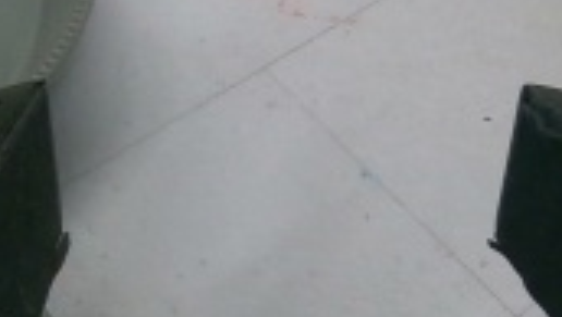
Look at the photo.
The z-distance from the camera to point (x=181, y=31) is 0.207 m.
The z-distance from the camera to point (x=279, y=266) is 0.169 m.
The z-distance from the camera to point (x=354, y=223) is 0.177 m.
The z-distance from the camera to point (x=263, y=47) is 0.206 m.
The z-distance from the camera to point (x=413, y=93) is 0.201 m.
The z-distance from the camera to point (x=214, y=119) is 0.191 m.
Seen from the camera, point (x=383, y=60) lies at a depth of 0.207 m.
